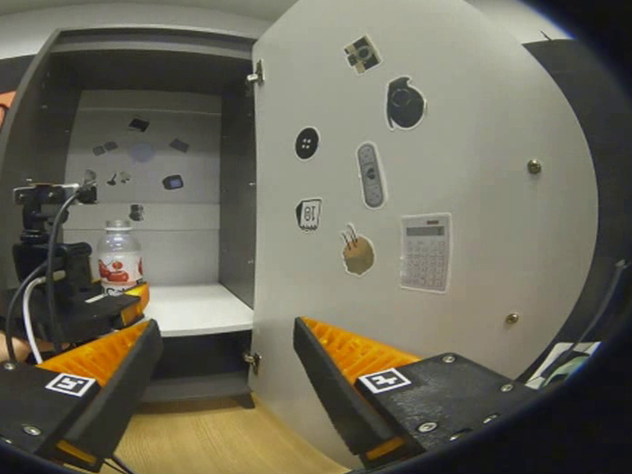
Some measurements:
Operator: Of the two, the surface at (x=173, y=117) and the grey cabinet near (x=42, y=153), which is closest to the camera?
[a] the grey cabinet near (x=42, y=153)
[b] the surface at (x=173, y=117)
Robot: [a] the grey cabinet near (x=42, y=153)
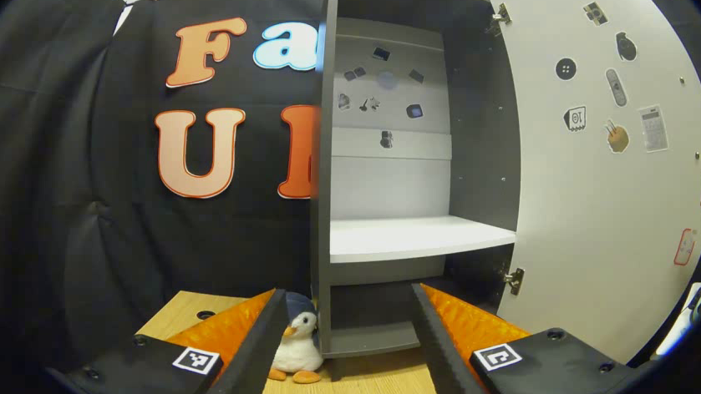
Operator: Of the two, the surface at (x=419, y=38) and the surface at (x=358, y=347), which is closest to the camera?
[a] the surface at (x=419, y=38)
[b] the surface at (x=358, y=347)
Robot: [b] the surface at (x=358, y=347)
